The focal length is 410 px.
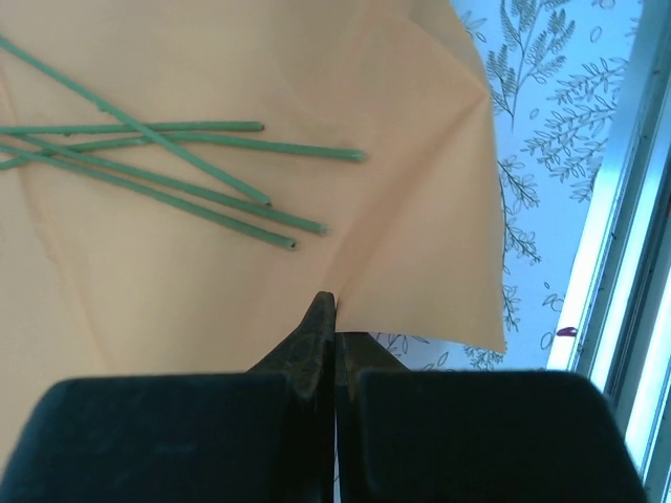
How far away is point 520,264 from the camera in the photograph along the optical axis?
0.614 ft

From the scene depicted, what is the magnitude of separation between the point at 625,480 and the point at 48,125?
34.3 cm

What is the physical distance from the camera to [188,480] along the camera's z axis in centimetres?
2.8

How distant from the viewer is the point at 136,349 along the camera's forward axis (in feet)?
0.756

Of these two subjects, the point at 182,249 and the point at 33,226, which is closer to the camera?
the point at 182,249

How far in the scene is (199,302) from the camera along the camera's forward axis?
0.225m

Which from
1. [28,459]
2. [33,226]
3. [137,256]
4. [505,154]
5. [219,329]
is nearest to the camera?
[28,459]

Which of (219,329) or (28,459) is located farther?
(219,329)

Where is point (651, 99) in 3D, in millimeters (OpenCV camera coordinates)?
(145, -70, 184)

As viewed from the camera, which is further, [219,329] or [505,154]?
[219,329]

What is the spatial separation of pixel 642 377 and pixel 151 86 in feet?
0.997

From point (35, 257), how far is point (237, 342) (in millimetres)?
154

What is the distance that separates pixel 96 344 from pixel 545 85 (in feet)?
0.915

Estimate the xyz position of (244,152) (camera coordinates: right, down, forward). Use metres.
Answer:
(-0.049, -0.057, 0.233)

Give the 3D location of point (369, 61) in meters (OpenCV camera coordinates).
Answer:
(0.021, -0.103, 0.221)

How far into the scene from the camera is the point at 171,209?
9.43 inches

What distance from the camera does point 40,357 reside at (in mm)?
247

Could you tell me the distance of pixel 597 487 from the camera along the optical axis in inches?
1.09

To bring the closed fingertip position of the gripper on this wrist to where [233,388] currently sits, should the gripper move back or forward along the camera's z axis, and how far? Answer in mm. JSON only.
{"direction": "back", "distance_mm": 116}

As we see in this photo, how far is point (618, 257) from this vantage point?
17.8cm

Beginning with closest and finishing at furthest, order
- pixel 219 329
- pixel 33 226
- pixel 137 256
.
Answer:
1. pixel 219 329
2. pixel 137 256
3. pixel 33 226

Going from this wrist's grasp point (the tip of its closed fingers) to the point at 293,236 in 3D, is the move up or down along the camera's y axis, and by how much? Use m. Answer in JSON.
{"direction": "up", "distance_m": 0.027}

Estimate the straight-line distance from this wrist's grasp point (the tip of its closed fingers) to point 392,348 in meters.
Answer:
0.061

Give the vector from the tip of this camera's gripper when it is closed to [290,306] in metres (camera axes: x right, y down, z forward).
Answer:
(-0.022, 0.009, 0.063)

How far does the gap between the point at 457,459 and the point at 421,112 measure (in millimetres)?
202

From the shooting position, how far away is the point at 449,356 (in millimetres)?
189

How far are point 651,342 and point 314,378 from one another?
0.168 m
